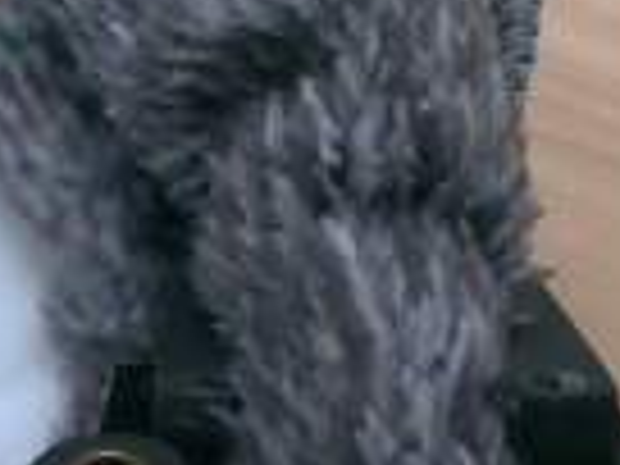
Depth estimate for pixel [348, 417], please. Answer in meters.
0.076m.
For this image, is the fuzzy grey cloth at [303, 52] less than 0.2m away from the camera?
Yes.
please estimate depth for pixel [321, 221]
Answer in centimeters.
8.5cm.
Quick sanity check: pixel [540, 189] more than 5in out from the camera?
Yes.
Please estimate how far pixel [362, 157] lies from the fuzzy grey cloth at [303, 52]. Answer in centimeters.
1.3cm.
